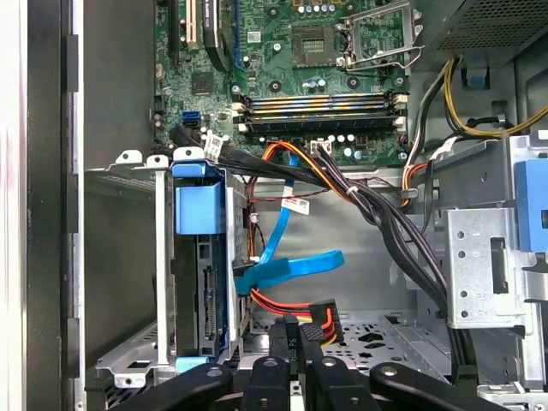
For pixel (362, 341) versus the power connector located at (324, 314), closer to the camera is the power connector located at (324, 314).
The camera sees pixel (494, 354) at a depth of 18.7cm.
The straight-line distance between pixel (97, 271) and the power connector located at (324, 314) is 14.5cm.
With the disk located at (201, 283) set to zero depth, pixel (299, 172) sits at 8.2cm.
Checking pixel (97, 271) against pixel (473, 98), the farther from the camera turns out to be pixel (473, 98).
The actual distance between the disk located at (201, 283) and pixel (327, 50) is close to 25.5cm.
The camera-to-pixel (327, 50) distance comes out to 32.5cm.
